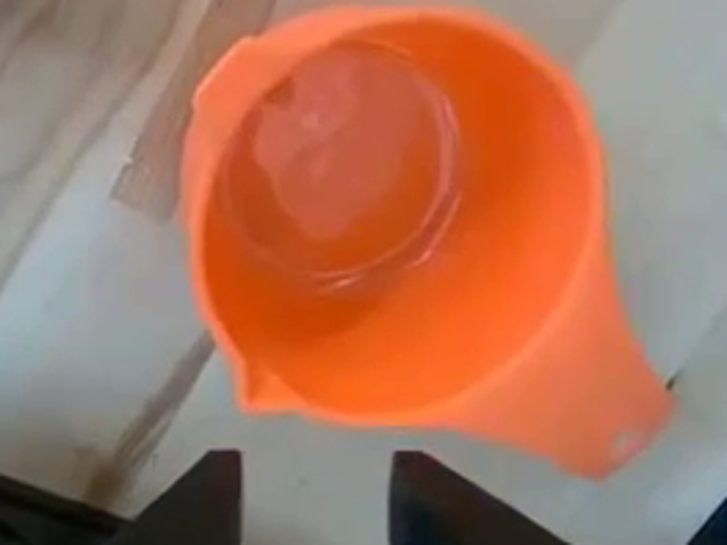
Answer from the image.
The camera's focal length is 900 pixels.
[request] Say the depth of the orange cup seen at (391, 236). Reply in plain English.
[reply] About 0.238 m.
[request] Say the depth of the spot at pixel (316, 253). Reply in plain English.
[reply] About 0.233 m.
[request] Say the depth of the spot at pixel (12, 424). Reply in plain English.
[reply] About 0.227 m.
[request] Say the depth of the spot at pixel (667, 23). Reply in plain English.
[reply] About 0.242 m.
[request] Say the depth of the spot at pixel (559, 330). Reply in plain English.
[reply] About 0.200 m.
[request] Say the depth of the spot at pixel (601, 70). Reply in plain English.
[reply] About 0.241 m.
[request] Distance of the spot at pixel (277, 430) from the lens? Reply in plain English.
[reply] Maybe 0.253 m.
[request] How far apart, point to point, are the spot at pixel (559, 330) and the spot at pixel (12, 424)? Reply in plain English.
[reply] About 0.141 m apart.
